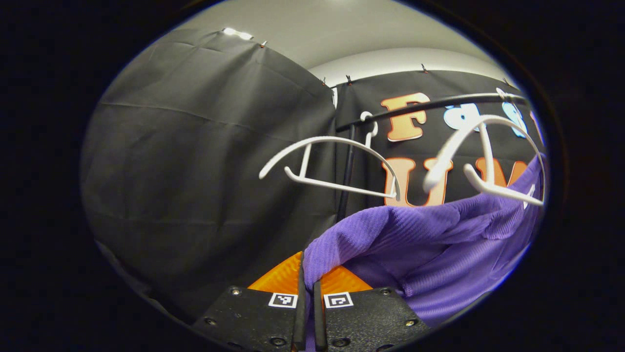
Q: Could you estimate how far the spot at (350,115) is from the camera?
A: It's roughly 103.0cm from the lens.
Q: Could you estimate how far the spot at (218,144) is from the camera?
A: It's roughly 46.6cm from the lens.
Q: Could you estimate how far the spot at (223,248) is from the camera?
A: It's roughly 45.3cm from the lens.
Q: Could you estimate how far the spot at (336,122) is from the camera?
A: It's roughly 112.7cm from the lens.
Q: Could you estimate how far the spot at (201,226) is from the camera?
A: It's roughly 40.1cm from the lens.
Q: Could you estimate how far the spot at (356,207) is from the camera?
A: It's roughly 94.2cm from the lens.
